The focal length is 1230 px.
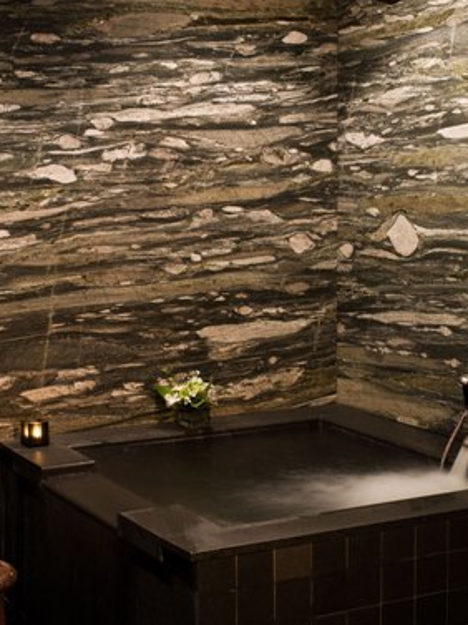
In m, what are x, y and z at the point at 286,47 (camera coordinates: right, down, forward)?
(0.24, -1.22, 5.61)

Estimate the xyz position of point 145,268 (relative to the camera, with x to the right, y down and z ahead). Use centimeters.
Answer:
(-39, -19, 540)

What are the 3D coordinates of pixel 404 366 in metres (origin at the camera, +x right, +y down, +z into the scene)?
(0.75, 0.24, 5.47)

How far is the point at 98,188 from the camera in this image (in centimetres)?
525

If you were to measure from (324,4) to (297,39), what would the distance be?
0.22 m

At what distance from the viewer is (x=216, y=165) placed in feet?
18.0

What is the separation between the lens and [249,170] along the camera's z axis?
18.3ft

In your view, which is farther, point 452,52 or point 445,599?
point 452,52

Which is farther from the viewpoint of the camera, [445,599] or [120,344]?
[120,344]

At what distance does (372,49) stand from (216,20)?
2.36ft

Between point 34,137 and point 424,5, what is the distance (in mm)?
1743

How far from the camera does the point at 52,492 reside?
4.55 metres

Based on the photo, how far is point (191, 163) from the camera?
5.44 meters

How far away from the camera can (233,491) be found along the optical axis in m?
4.59

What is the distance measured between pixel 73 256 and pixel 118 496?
124 centimetres

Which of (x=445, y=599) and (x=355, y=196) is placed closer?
(x=445, y=599)

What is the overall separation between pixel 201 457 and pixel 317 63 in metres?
1.93

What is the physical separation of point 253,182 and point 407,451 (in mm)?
1411

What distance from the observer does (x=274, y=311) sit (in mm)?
5708

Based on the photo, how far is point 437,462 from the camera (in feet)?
16.0

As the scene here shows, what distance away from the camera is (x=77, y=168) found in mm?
5184
